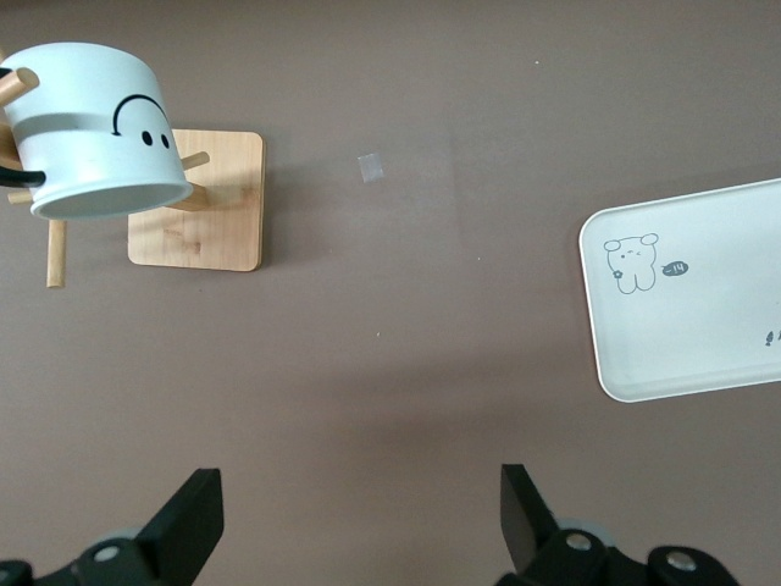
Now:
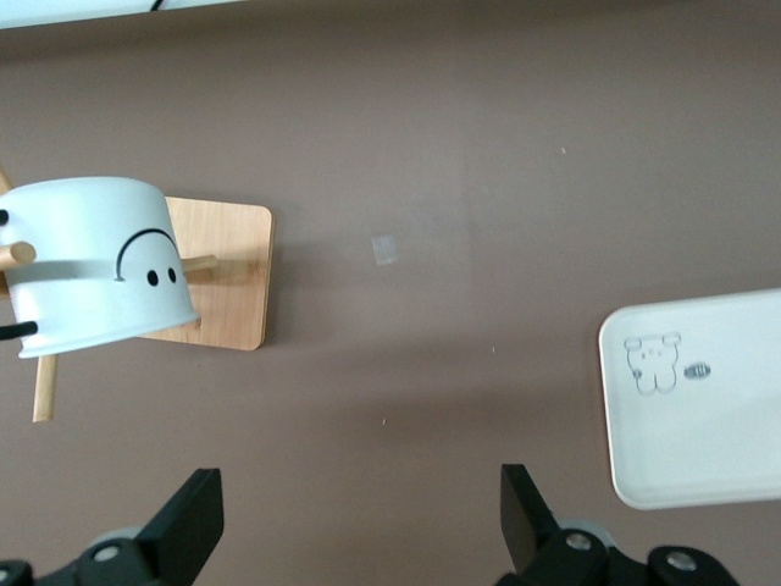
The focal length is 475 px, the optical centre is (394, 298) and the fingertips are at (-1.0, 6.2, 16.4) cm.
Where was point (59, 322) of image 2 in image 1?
[64, 170]
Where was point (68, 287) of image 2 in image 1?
[71, 137]
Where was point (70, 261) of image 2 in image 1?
[72, 114]
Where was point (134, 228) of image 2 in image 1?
[129, 91]
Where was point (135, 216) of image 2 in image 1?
[129, 81]
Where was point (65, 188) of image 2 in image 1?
[64, 49]
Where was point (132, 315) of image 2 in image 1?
[129, 167]
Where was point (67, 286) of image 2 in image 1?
[70, 136]
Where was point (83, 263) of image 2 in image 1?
[84, 116]
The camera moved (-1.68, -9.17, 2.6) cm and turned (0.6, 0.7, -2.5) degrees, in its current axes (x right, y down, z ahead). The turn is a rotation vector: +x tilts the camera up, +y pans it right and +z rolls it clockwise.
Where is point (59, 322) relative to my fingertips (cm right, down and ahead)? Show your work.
Same point in image 1: (64, 170)
Lens distortion: small
Corrected for the turn = (64, 170) rotated by (-0.6, -0.7, 2.5) degrees = (62, 160)
Parallax in y = 160 - 322 = -162 px
Pixels from centre = 160 - 298 = -138 px
Depth = (focal length * move down - pixels from centre * move ahead) / parallax = (475 * (-9.17) - (-138) * 2.6) / (-162) = (-4355.75 - (-358.8)) / (-162) = -3996.95 / (-162) = 24.7 cm
Right of the camera ≈ -17.7 cm
Down from the camera ≈ 1.3 cm
From the fingertips = (right, down, depth) - fingertips = (-17.7, 1.3, 24.7) - (-1.0, 6.2, 16.4) = (-16.7, -4.9, 8.3) cm
Would the fingertips close on that exact spot? no
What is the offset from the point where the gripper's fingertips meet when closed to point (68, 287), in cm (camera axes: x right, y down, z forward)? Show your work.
Same point in image 1: (71, 137)
Lens distortion: small
Corrected for the turn = (71, 137) rotated by (-0.6, -0.7, 2.5) degrees = (71, 127)
Parallax in y = 127 - 287 = -160 px
Pixels from centre = 127 - 298 = -171 px
Depth = (focal length * move down - pixels from centre * move ahead) / parallax = (475 * (-9.17) - (-171) * 2.6) / (-160) = (-4355.75 - (-444.6)) / (-160) = -3911.15 / (-160) = 24.4 cm
Right of the camera ≈ -16.9 cm
Down from the camera ≈ -0.6 cm
From the fingertips = (right, down, depth) - fingertips = (-16.9, -0.6, 24.4) - (-1.0, 6.2, 16.4) = (-15.9, -6.8, 8.0) cm
Would the fingertips close on that exact spot? no
